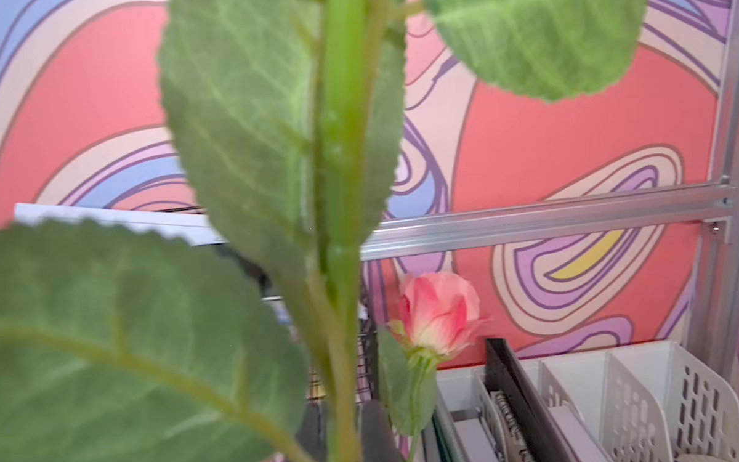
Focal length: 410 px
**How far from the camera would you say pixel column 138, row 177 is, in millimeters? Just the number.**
420

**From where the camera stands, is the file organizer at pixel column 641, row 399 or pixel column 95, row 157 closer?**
pixel column 95, row 157

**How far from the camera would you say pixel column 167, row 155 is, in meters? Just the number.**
0.418

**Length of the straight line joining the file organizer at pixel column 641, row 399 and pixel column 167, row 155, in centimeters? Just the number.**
56.7

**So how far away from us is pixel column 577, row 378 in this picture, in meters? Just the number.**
0.538

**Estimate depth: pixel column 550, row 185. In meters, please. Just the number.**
0.473

